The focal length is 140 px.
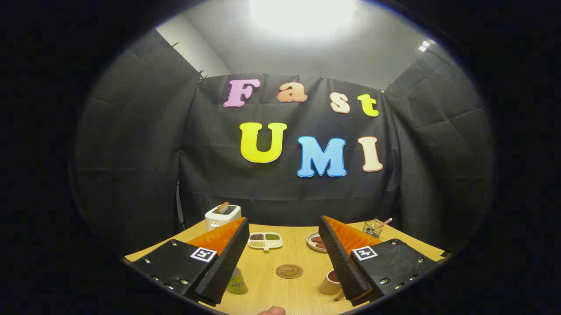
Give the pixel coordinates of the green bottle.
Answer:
[237,282]

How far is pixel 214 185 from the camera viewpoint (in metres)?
0.870

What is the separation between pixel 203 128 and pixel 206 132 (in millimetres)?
50

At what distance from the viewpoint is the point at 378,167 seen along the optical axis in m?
0.918

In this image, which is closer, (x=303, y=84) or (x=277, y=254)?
(x=277, y=254)

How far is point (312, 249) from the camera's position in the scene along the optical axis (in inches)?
19.56

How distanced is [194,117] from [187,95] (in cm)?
28.5

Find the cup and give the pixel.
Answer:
[331, 282]

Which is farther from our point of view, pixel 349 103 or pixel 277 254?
pixel 349 103

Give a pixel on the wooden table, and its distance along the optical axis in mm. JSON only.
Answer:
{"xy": [298, 253], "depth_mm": 463}

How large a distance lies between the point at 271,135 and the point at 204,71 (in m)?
1.351

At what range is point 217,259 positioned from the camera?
0.208 feet

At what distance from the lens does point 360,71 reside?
5.091 feet

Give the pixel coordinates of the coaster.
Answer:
(289, 271)

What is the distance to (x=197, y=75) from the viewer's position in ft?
3.084

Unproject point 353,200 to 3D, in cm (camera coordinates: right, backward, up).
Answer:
(46.4, -87.8, -29.4)

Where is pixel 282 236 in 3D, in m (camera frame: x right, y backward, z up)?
(-0.014, -0.633, -0.418)

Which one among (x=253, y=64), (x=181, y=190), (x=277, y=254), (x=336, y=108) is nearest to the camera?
(x=277, y=254)

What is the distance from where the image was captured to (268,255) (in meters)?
0.449

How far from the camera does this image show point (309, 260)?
41.3 centimetres

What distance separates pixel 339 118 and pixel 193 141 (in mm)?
1107
